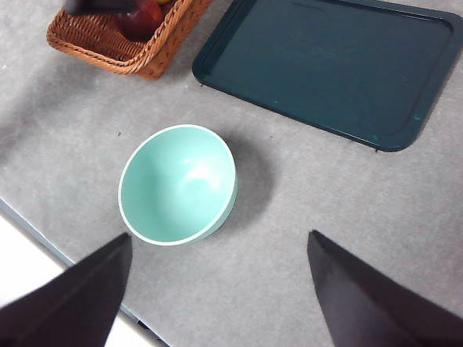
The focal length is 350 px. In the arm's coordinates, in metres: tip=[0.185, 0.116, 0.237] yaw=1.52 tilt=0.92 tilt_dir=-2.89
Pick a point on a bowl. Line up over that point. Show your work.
Bowl: at (178, 185)
Going straight down, the gripper lands at: (310, 306)
Offset right in the picture ≈ -0.123 m
Offset up in the picture ≈ 0.122 m
Picture right, in the arm's axes = (cos(yaw), sin(yaw)) = (cos(1.52), sin(1.52)) = (0.051, 0.999)
Picture up, in the arm's axes = (-sin(yaw), cos(yaw)) = (-0.999, 0.051)
Move = offset right · picture right + offset up · picture up = -0.123 · (0.051, 0.999) + 0.122 · (-0.999, 0.051) = (-0.128, -0.117) m
Goal = tip + move = (0.185, 0.116) + (-0.128, -0.117) = (0.057, -0.001) m
Distance to move = √((-0.128)² + (-0.117)²) = 0.173 m
Already lined up (within 0.02 m)? 0.173 ≥ 0.02, so no
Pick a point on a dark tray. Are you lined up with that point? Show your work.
Dark tray: at (330, 59)
Going straight down, the gripper lands at: (310, 306)
Offset right in the picture ≈ 0.052 m
Offset up in the picture ≈ 0.247 m
Picture right, in the arm's axes = (cos(yaw), sin(yaw)) = (cos(1.52), sin(1.52)) = (0.051, 0.999)
Picture up, in the arm's axes = (-sin(yaw), cos(yaw)) = (-0.999, 0.051)
Move = offset right · picture right + offset up · picture up = 0.052 · (0.051, 0.999) + 0.247 · (-0.999, 0.051) = (-0.244, 0.065) m
Goal = tip + move = (0.185, 0.116) + (-0.244, 0.065) = (-0.059, 0.181) m
Distance to move = √((-0.244)² + 0.065²) = 0.253 m
Lined up (within 0.02 m)? 0.253 ≥ 0.02, so no
